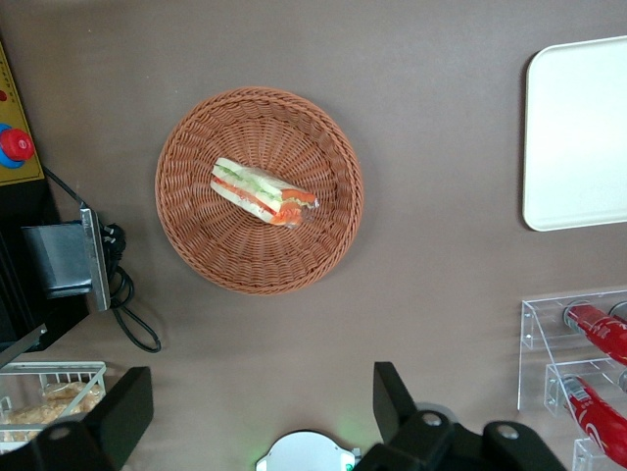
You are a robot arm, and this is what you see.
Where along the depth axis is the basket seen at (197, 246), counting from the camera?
Depth: 573mm.
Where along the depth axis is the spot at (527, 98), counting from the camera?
Depth: 544mm.
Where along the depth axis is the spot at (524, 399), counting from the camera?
Depth: 678mm.
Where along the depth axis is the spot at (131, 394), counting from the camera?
Depth: 125mm.
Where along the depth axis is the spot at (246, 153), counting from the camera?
Depth: 565mm.
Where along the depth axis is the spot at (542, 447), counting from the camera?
Depth: 93mm.
